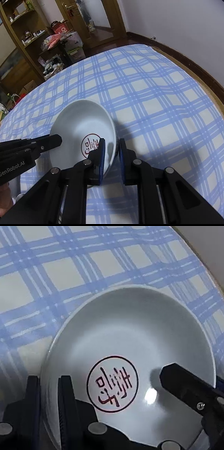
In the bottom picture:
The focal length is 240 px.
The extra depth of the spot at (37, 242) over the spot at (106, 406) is 28mm.
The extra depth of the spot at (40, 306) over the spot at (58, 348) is 36mm.
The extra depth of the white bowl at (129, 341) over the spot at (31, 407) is 85mm.
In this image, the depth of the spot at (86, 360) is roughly 161mm.
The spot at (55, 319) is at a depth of 173mm.
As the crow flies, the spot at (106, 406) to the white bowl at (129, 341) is 50mm.
